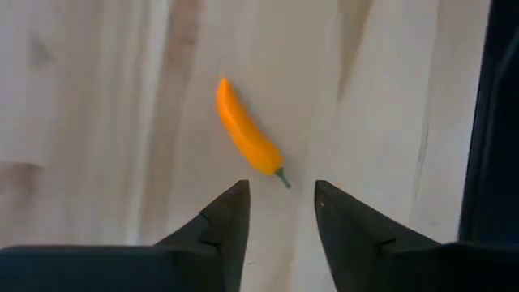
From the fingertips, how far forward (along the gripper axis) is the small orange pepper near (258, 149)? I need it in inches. about 1.2 inches
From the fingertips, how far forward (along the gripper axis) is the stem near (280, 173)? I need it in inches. about 1.5 inches
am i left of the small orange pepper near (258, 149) nope
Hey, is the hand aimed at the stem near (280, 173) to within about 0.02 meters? yep
